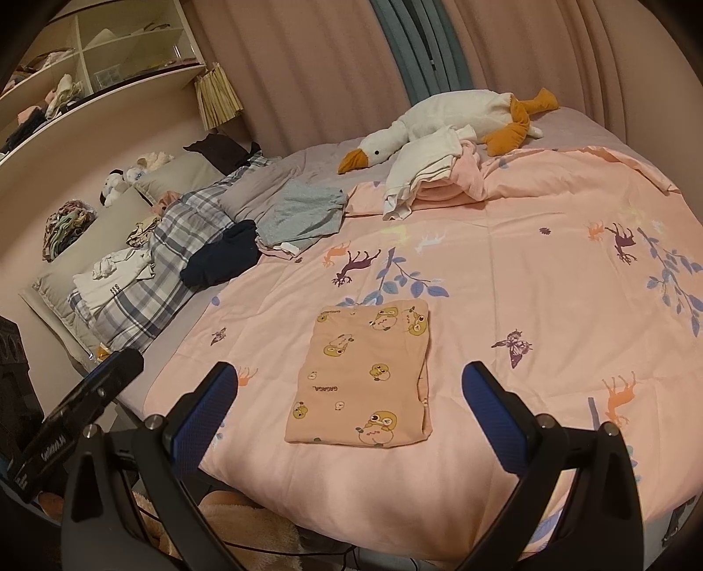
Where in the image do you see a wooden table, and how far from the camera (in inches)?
wooden table not found
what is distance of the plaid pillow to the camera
approximately 30 inches
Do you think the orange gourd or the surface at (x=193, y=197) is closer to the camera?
not in frame
